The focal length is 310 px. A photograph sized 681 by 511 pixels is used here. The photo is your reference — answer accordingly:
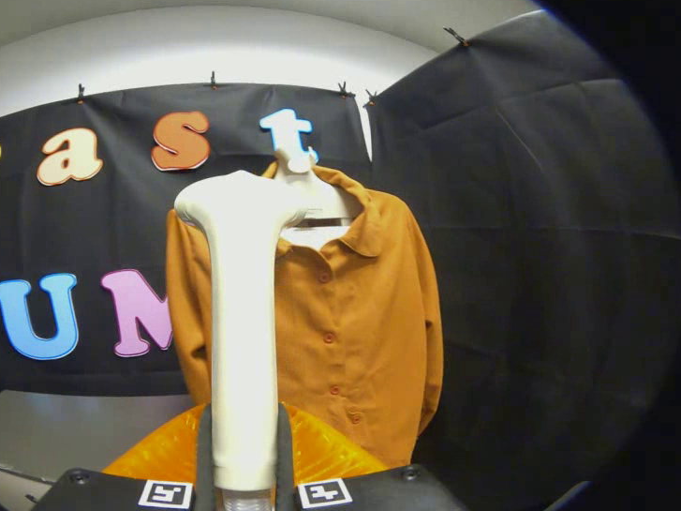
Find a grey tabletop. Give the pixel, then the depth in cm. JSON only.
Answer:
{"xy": [54, 432], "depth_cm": 25.0}

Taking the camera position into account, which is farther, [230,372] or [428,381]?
[428,381]

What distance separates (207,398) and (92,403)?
11.84 inches

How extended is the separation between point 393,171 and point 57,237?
1239 mm

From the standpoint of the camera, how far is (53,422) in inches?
10.83

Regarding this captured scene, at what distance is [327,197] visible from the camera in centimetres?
48.5

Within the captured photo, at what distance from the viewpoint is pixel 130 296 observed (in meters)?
0.74

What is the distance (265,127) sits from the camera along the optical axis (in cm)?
102.1

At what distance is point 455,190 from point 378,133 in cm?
53.4

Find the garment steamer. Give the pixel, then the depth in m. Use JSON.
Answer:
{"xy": [243, 338], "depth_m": 0.119}

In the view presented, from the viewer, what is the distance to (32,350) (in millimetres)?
529

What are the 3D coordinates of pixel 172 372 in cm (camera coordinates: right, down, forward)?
(-50.3, 42.5, 78.5)

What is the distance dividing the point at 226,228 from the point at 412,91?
47.18 inches

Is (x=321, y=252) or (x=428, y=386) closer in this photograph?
(x=321, y=252)

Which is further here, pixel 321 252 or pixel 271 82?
pixel 271 82

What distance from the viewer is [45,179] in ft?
1.95

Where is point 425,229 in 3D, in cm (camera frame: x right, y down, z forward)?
(30.8, -10.7, 106.4)

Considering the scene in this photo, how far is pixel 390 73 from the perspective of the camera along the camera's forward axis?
1444mm

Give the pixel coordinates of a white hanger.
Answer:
[318, 207]

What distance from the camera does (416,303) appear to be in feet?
1.67

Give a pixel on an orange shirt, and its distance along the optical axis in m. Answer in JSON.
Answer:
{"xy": [362, 321], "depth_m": 0.463}
